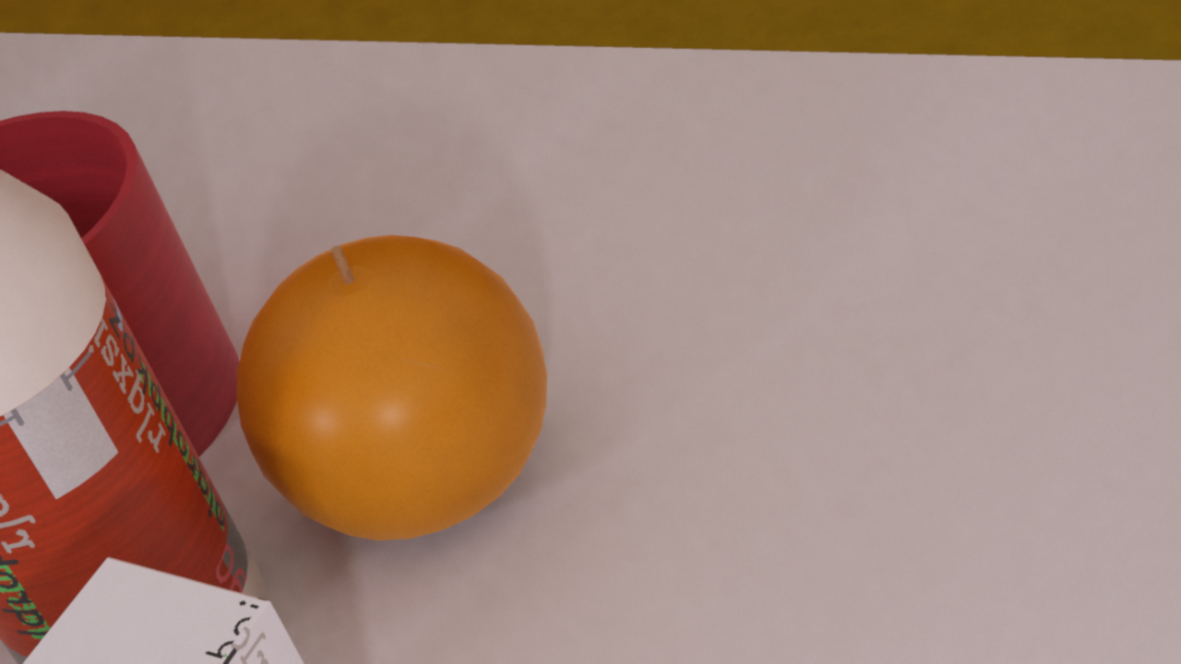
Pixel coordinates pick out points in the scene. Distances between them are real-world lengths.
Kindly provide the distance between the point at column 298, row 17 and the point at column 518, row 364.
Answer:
228.5cm.
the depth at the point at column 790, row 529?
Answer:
43.6cm.
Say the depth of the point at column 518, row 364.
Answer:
43.2cm.
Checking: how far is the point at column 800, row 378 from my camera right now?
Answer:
47.4cm.
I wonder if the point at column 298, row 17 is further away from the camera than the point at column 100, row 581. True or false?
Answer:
True.
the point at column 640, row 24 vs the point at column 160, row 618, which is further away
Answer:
The point at column 640, row 24.
